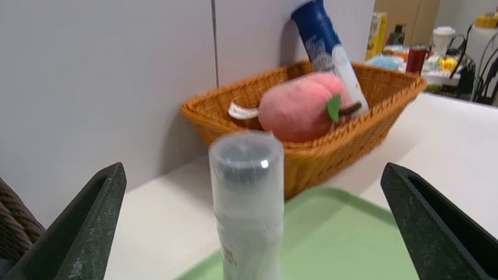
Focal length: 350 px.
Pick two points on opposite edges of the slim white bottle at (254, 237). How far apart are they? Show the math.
Actual span ≈ 3.5 cm
Endpoints: (220, 240), (282, 235)
Span in pixels = √((282 - 220)² + (240 - 235)²) = 62 px
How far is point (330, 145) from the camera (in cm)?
31.8
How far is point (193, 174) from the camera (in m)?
0.452
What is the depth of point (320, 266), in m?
0.304
